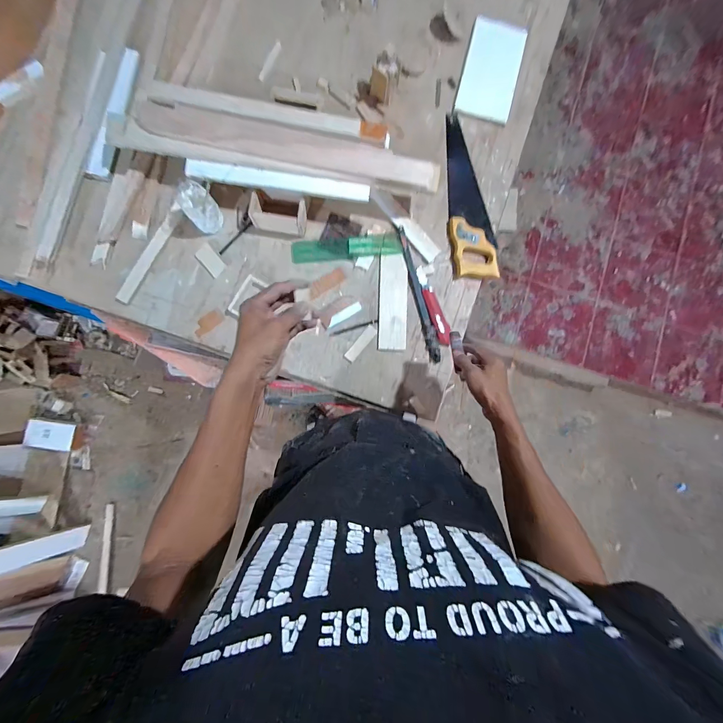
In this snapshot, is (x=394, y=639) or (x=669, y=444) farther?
(x=669, y=444)

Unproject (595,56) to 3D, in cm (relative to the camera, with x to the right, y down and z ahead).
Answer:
(114.7, -149.5, 155.0)

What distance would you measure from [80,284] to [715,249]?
2412 mm

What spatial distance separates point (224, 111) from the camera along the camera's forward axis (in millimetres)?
628

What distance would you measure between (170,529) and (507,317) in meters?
1.361

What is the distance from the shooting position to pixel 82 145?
68.7 centimetres

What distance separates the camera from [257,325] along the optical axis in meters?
0.370

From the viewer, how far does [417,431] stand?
1.721 ft

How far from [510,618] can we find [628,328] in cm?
164.9

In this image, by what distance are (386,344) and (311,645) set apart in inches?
22.86

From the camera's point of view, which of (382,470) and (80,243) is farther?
(80,243)

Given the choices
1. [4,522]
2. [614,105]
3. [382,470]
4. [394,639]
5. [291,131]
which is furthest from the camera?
[614,105]

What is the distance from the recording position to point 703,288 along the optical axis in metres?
1.445

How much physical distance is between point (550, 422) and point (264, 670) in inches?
60.94

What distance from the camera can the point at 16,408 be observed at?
52.45 inches

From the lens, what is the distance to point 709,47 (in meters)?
1.598

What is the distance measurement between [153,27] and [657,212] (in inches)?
78.94

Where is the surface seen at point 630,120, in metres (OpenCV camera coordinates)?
(1.258, -1.130, 1.481)

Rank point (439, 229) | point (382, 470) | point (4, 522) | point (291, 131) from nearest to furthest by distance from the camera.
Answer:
point (382, 470)
point (291, 131)
point (439, 229)
point (4, 522)

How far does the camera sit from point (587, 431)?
4.688ft

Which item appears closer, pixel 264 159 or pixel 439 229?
pixel 264 159

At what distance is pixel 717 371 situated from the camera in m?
1.384

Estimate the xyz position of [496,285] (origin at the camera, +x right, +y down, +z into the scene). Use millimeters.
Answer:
(586, -330, 1378)
